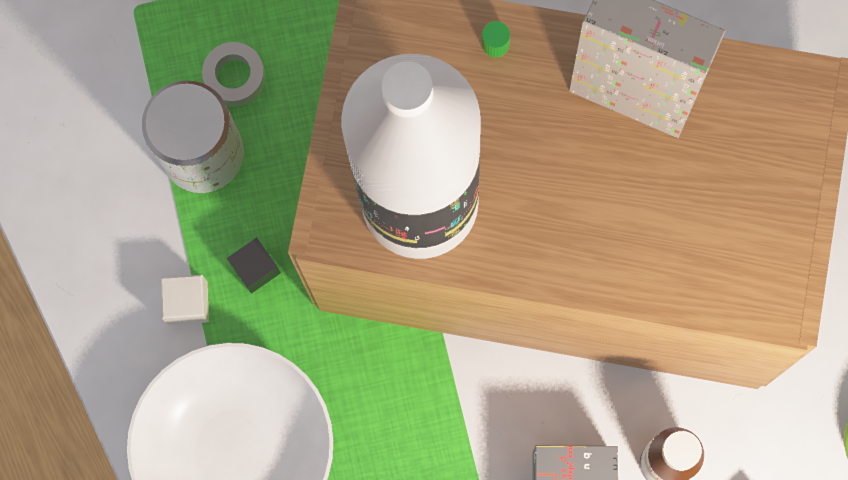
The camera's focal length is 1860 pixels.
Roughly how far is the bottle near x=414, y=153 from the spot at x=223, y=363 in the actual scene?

Roughly 51 cm

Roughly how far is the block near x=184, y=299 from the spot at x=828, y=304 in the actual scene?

Roughly 56 cm

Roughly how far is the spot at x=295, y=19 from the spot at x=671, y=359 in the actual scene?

Roughly 46 cm

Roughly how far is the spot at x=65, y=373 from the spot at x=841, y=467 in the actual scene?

Roughly 115 cm

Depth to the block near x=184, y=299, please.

Roughly 160 cm

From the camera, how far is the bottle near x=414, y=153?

Roughly 114 cm

